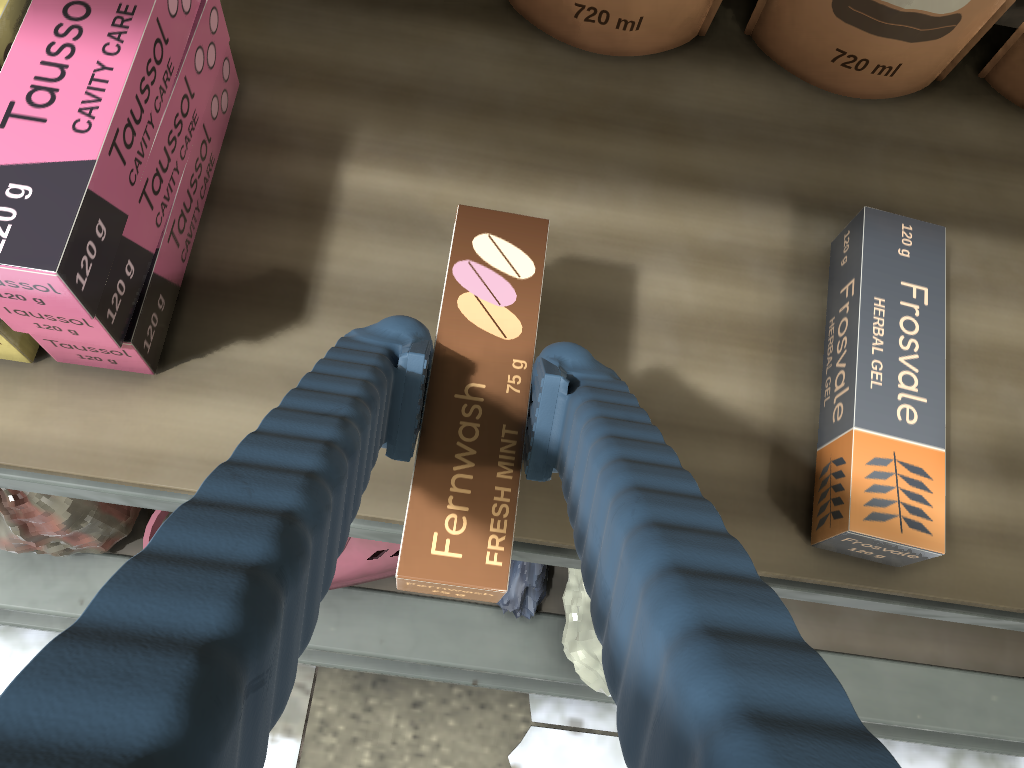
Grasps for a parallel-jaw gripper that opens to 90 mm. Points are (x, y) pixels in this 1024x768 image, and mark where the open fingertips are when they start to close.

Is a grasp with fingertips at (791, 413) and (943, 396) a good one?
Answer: Yes

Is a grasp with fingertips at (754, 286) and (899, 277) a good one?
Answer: No

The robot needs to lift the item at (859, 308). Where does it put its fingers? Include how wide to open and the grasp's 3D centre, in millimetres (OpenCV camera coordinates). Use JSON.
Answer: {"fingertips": [[792, 359], [947, 407]], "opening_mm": 82, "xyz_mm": [180, 0, 406]}

